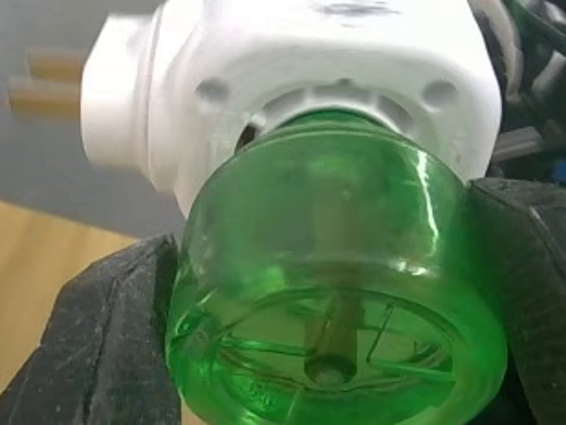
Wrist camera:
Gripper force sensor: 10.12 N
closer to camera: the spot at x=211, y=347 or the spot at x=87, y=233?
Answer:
It's the spot at x=211, y=347.
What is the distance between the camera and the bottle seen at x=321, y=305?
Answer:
Depth: 89 millimetres.
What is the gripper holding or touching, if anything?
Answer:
The gripper's dark fingers are holding a translucent green container attached to a white plastic plug-in device.
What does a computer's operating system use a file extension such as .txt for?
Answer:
It helps identify the type of file and which program should open it.
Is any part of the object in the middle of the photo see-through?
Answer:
Yes, its lower part is see-through.
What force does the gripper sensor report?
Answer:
10.12 N
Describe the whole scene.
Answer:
Two dark gripper fingers hold a translucent green container joined to a white plastic plug-in device with two prongs sticking out on the left. Behind it are a grey surface and a tan, wood-coloured area on the left, with some dark clutter at the upper right.
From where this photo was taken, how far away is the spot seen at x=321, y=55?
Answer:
I'd say 110 millimetres.
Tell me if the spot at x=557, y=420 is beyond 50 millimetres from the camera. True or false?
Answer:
True
